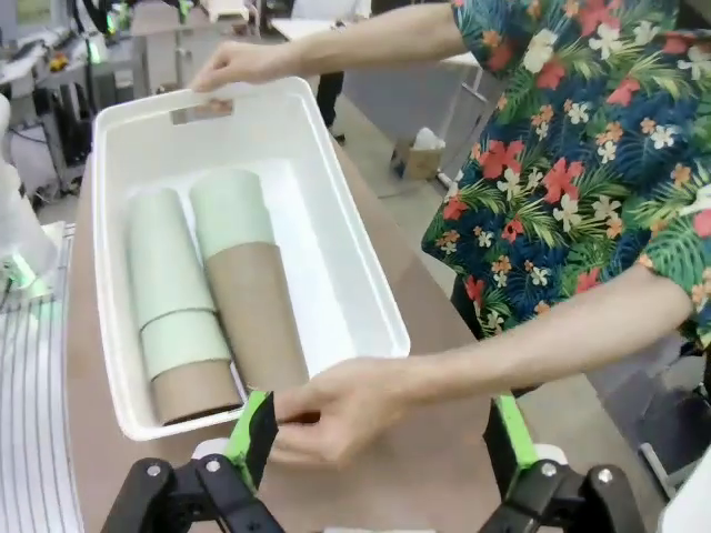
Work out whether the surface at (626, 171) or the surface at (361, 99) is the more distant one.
The surface at (361, 99)

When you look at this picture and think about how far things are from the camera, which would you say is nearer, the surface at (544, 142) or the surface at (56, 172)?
The surface at (544, 142)

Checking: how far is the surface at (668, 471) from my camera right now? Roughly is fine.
1.33 m

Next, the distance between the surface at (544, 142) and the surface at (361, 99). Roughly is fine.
3.07 m

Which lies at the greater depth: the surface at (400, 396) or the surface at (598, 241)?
The surface at (598, 241)

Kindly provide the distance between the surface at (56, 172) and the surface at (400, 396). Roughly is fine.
2.52 m

